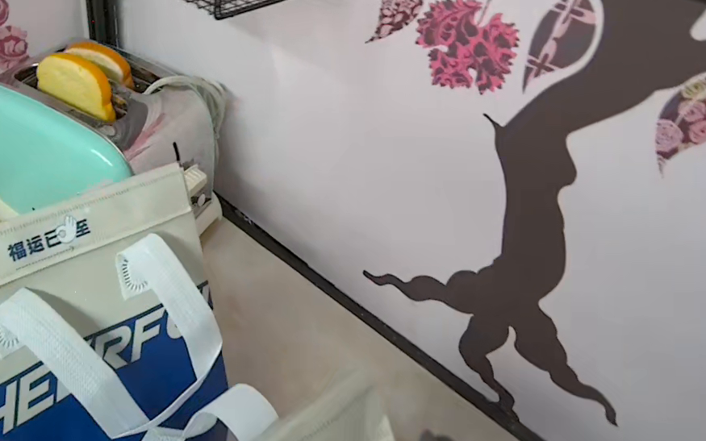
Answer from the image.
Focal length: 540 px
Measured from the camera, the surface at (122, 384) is 34.0 centimeters away.
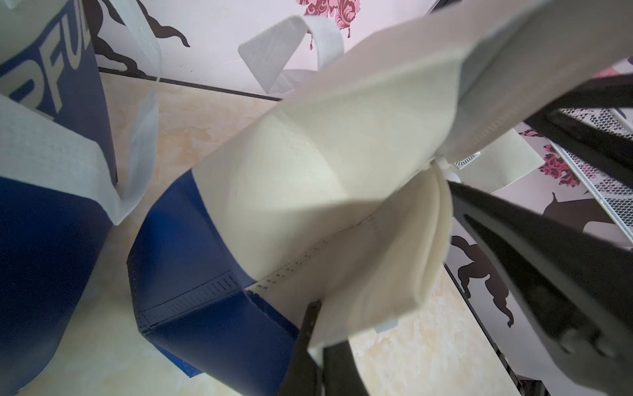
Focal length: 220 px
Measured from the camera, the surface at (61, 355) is 16.9 centimeters away.
